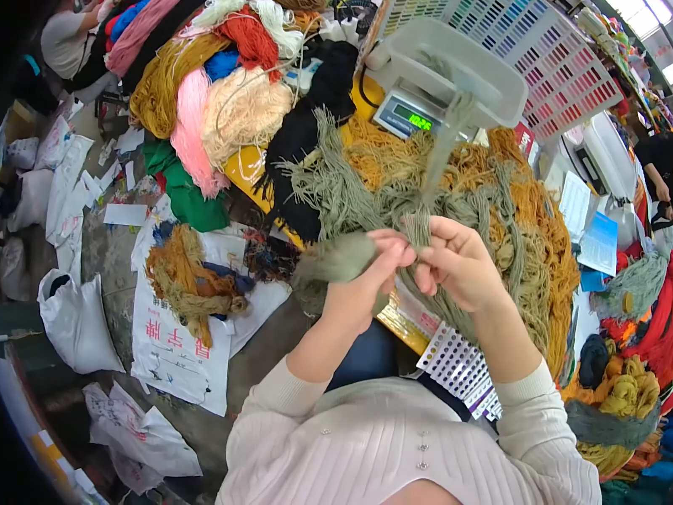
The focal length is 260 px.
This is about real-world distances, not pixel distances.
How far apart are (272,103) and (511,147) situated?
48.2cm

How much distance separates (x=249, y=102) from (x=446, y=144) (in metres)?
0.331

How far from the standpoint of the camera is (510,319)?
0.218 meters

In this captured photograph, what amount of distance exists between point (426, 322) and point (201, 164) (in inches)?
20.19

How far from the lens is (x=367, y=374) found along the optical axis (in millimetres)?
475

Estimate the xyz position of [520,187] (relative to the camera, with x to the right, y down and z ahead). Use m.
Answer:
(0.343, -0.124, 0.387)

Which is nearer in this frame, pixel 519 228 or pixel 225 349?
pixel 519 228

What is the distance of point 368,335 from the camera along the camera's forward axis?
0.478 meters

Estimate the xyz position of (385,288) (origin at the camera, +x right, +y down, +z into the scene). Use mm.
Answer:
(51, 37, 265)

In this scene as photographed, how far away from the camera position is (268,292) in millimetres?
987

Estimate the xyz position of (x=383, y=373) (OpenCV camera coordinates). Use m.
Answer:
(0.091, 0.247, 0.479)

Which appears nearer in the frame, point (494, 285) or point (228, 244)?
point (494, 285)

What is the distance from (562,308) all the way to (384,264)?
0.500 m

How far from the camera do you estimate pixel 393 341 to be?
1.669ft

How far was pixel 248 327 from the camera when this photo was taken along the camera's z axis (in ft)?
3.182

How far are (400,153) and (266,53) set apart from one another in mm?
301

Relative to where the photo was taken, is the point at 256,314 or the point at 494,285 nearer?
the point at 494,285

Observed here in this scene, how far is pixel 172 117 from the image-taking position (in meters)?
0.326

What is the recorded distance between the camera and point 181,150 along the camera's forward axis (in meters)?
0.405

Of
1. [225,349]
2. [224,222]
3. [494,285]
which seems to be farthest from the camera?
[225,349]

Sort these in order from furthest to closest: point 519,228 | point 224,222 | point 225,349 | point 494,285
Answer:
point 225,349
point 224,222
point 519,228
point 494,285

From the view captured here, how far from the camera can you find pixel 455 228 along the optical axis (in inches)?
8.95

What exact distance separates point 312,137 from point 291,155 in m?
0.056
